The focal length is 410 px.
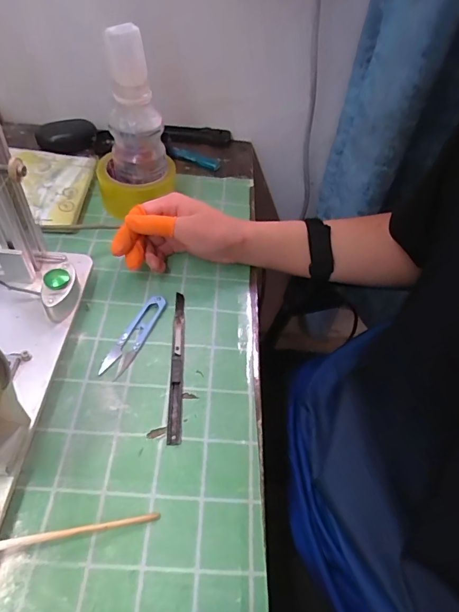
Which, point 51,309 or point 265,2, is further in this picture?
point 265,2

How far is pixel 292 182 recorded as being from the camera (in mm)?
721

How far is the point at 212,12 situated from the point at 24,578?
23.81 inches

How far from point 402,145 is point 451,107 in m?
0.129

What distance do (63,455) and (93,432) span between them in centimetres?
2.8

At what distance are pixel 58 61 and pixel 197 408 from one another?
64.8 centimetres

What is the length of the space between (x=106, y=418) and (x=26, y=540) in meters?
0.104

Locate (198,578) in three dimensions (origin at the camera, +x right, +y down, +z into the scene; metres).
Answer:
(-0.022, 0.191, 0.289)

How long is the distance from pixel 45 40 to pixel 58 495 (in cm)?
65.2

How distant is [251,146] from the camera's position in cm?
66.8

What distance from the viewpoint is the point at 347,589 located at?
0.350m

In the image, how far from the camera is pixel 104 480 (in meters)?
0.326

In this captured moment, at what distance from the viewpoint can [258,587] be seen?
0.289 m

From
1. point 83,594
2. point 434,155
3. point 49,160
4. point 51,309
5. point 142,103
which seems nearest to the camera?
point 83,594

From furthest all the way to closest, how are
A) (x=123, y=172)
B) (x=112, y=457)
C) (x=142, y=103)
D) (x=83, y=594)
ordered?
1. (x=123, y=172)
2. (x=142, y=103)
3. (x=112, y=457)
4. (x=83, y=594)

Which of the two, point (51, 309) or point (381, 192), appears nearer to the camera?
point (51, 309)

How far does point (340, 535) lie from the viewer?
0.360 meters

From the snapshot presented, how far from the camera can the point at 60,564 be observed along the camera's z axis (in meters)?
0.290

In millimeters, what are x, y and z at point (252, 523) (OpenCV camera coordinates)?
(18, 167, 316)

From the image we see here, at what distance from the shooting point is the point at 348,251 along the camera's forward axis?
18.28 inches

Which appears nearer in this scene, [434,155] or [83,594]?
[83,594]

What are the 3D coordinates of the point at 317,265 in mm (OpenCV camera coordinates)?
(100, -46, 472)

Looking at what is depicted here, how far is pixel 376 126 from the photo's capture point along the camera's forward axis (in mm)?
535
